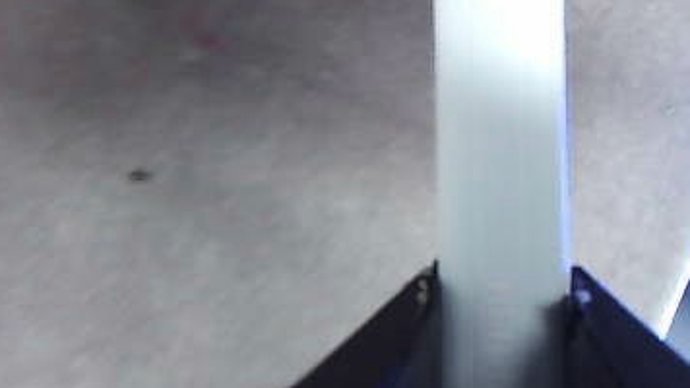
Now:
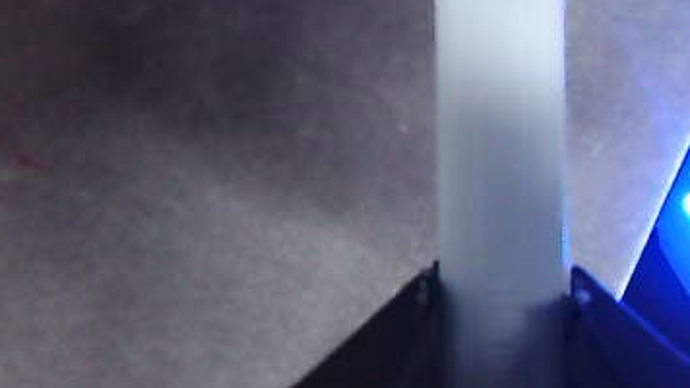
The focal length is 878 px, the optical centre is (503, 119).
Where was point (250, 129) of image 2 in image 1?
[391, 6]
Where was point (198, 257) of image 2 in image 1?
[351, 123]
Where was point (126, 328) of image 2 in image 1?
[293, 187]
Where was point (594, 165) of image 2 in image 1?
out of view
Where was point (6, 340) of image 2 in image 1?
[195, 199]
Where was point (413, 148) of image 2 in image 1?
hidden
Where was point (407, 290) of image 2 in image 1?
on the gripper
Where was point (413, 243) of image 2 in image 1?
hidden
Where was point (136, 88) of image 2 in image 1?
out of view
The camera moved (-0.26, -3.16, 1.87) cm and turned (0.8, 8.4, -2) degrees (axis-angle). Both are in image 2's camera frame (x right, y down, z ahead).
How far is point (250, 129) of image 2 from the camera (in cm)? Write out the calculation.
In image 1: (391, 6)
Lens distortion: small
Without the rotation = (391, 6) rotated by (-0.8, -8.4, 2) degrees = (261, 9)
Parallax in y = 9 - 129 = -120 px
Pixels from centre = 9 - 119 = -110 px
Depth = (focal length × move down - pixels from centre × move ahead) / parallax = (878 × (-3.16) - (-110) × 1.87) / (-120) = (-2774.48 - (-205.7)) / (-120) = -2568.78 / (-120) = 21.4 cm
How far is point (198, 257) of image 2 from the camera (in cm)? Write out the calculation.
In image 1: (351, 123)
Lens distortion: small
Without the rotation = (351, 123) rotated by (-0.8, -8.4, 2) degrees = (214, 128)
Parallax in y = 128 - 257 = -129 px
Pixels from centre = 128 - 119 = 9 px
Depth = (focal length × move down - pixels from centre × move ahead) / parallax = (878 × (-3.16) - 9 × 1.87) / (-129) = (-2774.48 - 16.83) / (-129) = -2791.31 / (-129) = 21.6 cm
